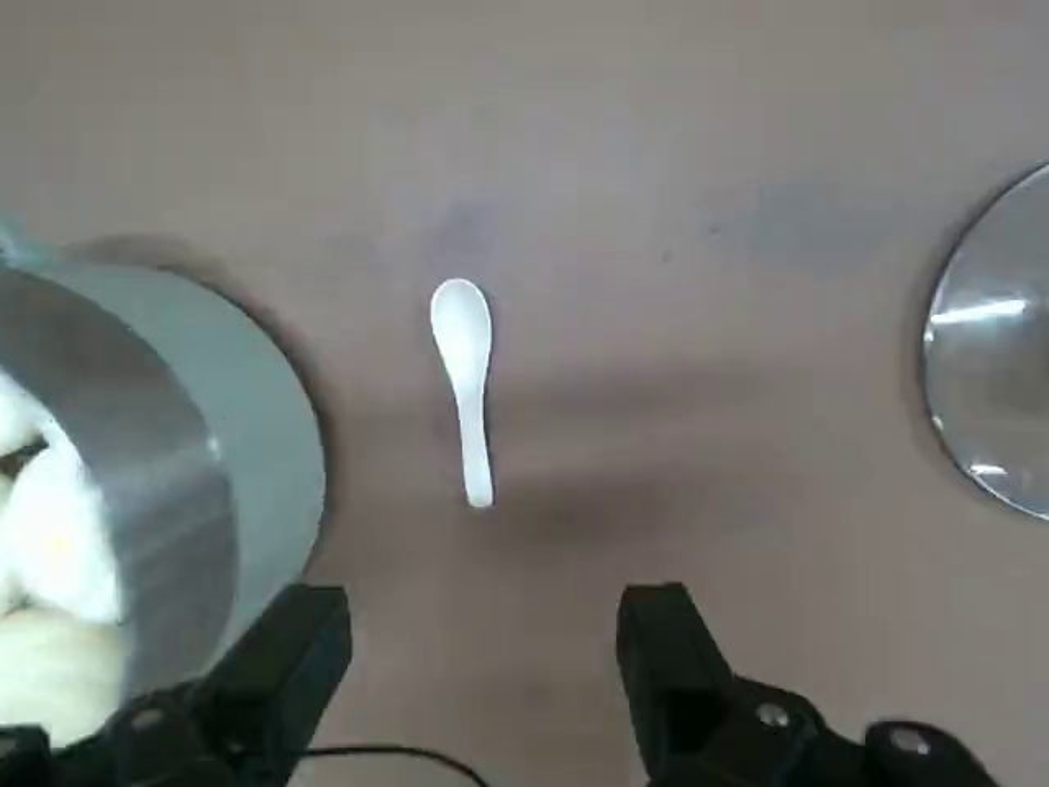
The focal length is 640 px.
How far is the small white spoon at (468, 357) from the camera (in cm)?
40.7
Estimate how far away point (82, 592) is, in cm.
23.7
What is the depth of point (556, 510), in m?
0.42
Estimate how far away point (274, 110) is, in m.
0.38
